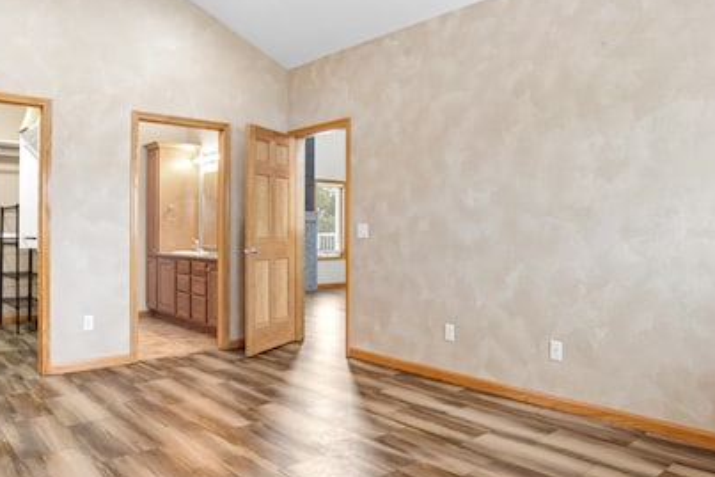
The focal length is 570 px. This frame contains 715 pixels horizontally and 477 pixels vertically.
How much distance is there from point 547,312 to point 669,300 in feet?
2.38

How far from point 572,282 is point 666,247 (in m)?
0.58

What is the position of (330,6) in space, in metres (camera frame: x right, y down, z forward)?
(-0.22, -1.87, 4.52)

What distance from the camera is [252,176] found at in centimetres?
493

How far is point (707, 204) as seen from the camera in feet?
9.79

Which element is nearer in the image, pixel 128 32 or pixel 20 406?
pixel 20 406

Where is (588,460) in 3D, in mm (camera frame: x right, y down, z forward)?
(1123, 1079, 2820)

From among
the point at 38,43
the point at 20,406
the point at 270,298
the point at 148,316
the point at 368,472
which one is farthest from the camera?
the point at 148,316

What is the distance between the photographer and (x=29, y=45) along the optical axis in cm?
415

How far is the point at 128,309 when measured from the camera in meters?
4.67

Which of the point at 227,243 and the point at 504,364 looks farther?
the point at 227,243

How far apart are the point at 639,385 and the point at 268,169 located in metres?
3.41

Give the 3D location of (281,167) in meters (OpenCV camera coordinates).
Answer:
(-0.73, -0.68, 5.39)

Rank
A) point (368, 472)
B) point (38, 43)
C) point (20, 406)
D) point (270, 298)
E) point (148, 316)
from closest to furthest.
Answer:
1. point (368, 472)
2. point (20, 406)
3. point (38, 43)
4. point (270, 298)
5. point (148, 316)

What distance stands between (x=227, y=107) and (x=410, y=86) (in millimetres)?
1779

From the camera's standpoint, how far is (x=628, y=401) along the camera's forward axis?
3279 millimetres

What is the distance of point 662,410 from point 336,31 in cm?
368

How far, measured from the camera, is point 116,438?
3.04 metres

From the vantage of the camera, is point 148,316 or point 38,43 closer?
point 38,43

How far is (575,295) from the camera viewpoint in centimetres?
350

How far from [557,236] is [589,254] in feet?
0.74

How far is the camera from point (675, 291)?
10.2ft

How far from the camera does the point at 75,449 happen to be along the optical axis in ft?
9.48
